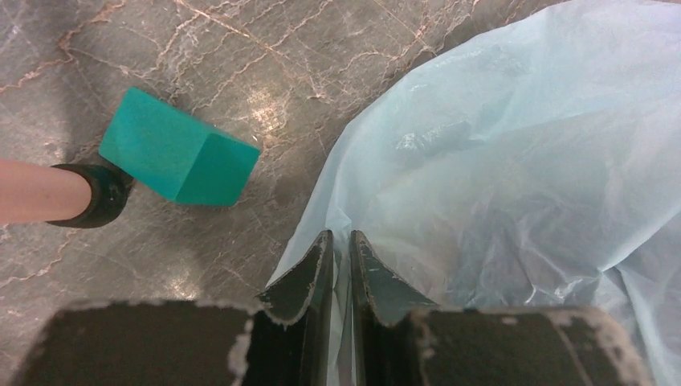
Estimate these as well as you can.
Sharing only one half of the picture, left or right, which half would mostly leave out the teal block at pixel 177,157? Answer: right
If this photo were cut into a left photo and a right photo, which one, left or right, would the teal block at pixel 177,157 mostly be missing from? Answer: right
